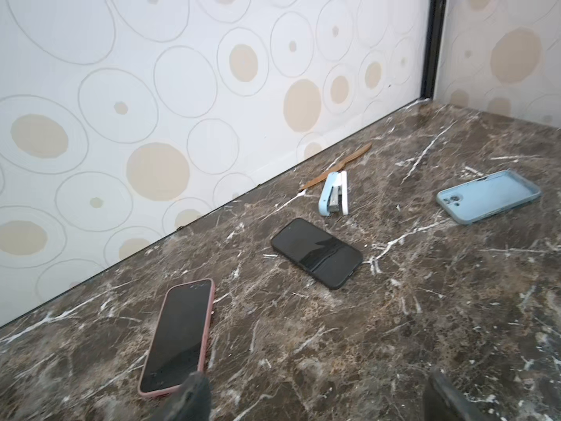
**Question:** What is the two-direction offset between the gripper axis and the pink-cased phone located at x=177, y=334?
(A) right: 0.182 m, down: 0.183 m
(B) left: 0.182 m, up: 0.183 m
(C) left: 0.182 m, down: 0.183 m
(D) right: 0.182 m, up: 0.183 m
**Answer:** C

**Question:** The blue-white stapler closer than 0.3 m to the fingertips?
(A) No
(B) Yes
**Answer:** A

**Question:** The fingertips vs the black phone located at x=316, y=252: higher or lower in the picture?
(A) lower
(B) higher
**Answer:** A

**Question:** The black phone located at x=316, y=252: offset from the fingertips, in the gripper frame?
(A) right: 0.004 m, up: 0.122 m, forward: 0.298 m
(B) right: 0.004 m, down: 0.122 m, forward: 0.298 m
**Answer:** B

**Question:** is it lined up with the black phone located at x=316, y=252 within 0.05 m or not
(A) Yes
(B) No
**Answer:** B

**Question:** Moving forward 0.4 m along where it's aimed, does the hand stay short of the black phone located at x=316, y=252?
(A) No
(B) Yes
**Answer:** A

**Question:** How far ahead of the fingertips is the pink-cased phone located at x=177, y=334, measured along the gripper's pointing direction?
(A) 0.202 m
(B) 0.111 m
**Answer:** A

